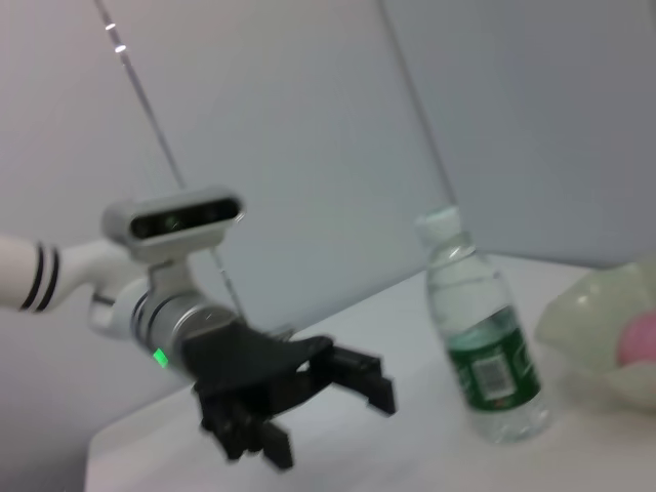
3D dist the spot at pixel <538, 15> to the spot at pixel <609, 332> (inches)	12.8
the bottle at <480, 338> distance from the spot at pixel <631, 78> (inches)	11.8
